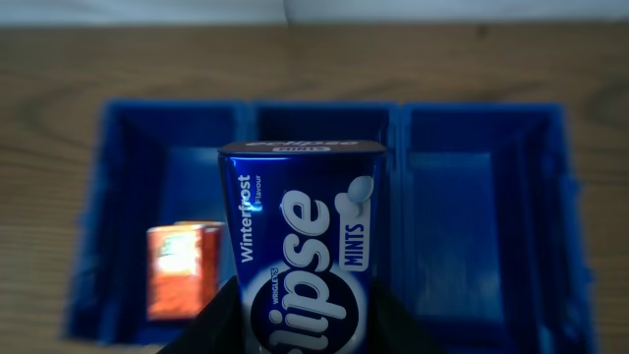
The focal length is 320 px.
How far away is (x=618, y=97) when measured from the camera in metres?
0.286

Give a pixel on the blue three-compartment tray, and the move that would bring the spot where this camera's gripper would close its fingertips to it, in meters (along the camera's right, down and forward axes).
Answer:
(472, 128), offset (0.114, -0.068, 0.131)

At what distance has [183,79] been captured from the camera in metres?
0.319

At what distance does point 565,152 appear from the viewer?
0.193m

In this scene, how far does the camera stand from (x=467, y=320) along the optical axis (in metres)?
0.247

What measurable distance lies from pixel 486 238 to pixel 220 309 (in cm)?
25.0

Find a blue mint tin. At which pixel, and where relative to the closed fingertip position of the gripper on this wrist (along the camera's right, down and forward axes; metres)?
(299, 236), offset (-0.003, -0.018, -0.025)

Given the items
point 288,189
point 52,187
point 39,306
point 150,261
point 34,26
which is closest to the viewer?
point 288,189

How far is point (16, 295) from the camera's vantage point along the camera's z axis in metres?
0.278

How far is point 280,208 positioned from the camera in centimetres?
7.4

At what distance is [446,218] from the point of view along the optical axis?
0.875 ft

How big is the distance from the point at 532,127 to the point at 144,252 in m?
0.295

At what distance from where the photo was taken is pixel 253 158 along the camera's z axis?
0.074 meters

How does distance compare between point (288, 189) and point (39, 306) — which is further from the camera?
point (39, 306)

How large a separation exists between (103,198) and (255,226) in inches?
7.08

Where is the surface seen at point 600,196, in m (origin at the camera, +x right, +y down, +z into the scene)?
(0.241, 0.013, 0.267)

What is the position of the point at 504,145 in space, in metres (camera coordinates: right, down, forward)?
(0.151, -0.028, 0.251)

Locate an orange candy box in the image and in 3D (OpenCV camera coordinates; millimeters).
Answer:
[181, 270], at (-93, 64, 226)

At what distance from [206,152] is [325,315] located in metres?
0.241

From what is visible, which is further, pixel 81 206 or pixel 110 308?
pixel 81 206
